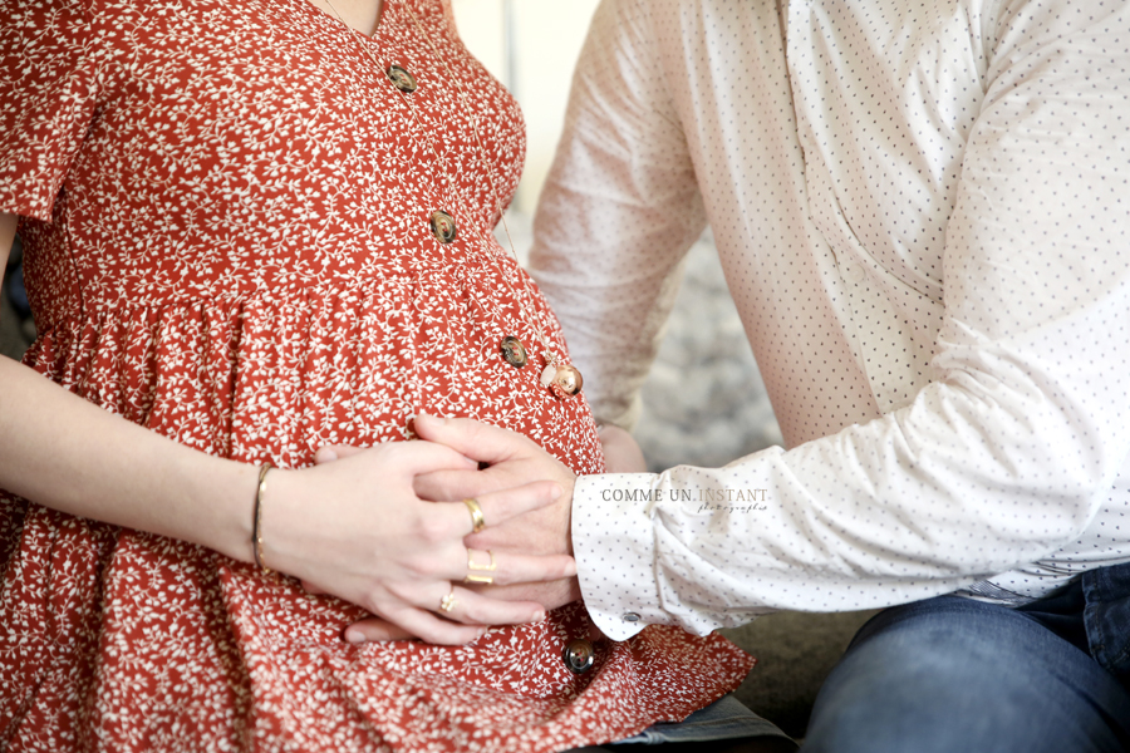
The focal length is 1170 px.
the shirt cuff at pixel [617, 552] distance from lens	0.689 meters
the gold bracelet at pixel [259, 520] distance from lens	0.619 meters
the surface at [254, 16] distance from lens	0.690 meters
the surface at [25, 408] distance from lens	0.629 meters
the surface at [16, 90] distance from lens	0.642 meters
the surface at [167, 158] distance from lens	0.657 meters
